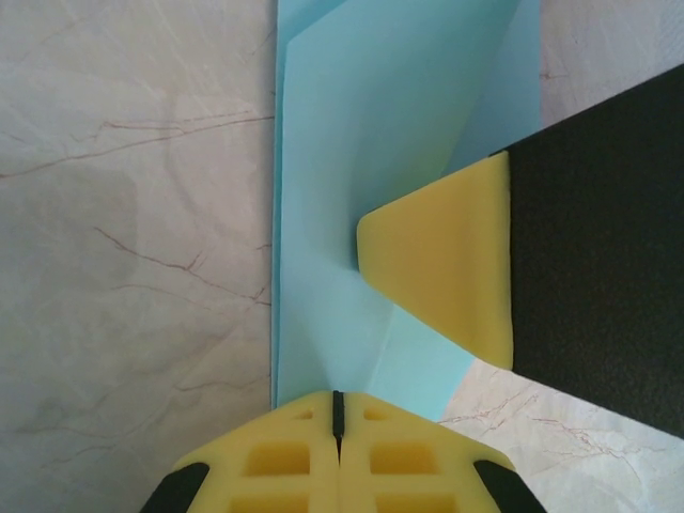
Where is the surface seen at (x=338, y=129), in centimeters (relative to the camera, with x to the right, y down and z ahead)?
(0.1, -2.8, 9.2)

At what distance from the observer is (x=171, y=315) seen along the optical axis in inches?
2.96

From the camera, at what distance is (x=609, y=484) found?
182 millimetres

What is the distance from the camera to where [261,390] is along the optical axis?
0.086 m

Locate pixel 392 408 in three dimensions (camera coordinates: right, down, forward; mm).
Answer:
(11, 29, 80)

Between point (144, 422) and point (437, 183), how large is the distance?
0.066 m

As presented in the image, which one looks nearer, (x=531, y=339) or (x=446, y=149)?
(x=531, y=339)

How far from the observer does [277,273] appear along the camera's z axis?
0.284ft

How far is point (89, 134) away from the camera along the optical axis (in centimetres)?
6.7

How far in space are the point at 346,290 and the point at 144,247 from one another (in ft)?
0.144

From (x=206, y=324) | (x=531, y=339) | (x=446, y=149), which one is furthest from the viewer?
(x=446, y=149)

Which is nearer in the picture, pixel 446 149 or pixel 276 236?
pixel 276 236

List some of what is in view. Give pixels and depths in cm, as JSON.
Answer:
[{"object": "paper", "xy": [353, 160], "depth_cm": 9.5}]

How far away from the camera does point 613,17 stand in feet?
0.528

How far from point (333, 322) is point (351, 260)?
1.5cm

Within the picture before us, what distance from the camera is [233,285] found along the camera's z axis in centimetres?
8.2

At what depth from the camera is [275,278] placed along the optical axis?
0.086 m

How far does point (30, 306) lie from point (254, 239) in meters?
0.038
